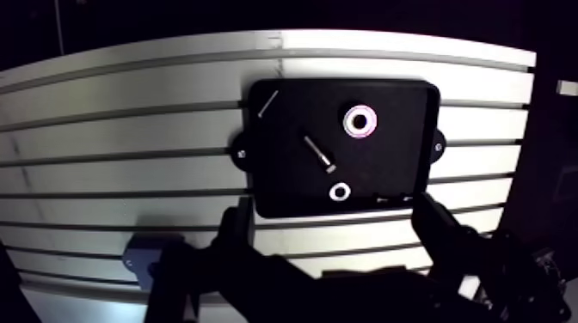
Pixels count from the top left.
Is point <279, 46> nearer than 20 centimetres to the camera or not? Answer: no
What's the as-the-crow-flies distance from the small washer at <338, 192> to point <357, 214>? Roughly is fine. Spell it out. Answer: five centimetres
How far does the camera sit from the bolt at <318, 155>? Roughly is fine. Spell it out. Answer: thirty-four centimetres
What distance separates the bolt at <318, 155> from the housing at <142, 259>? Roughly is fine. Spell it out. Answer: twenty-five centimetres
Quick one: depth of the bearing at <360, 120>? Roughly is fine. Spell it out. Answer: thirty-three centimetres
